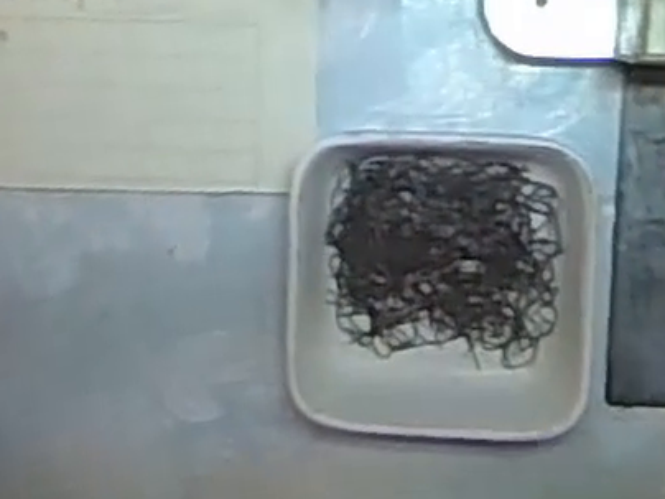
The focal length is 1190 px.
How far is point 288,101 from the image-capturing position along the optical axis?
335 millimetres

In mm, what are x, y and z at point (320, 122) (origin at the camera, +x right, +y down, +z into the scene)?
(-3, -36, 337)

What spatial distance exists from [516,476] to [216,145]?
0.129 meters

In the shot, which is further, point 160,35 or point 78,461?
point 78,461

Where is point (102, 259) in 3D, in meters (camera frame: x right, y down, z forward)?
(-0.068, 0.003, 0.353)

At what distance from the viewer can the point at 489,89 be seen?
0.334 metres

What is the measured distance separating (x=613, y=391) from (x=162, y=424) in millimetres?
134

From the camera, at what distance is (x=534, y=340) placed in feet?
1.096

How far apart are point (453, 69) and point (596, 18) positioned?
47 millimetres

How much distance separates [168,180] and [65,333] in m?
0.058

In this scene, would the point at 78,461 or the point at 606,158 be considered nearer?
the point at 606,158

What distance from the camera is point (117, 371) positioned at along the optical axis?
1.181 ft

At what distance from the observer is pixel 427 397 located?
1.116 feet

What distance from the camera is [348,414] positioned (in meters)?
0.341

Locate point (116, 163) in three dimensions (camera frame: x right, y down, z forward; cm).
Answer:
(-6.2, -2.5, 34.4)

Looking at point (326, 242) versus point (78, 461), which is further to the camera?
point (78, 461)

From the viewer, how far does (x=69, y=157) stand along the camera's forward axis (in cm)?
34.6

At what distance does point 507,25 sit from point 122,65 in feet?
0.356

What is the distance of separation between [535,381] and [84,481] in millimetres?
142

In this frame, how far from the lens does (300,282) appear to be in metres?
0.321

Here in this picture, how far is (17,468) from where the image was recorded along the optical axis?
0.370m
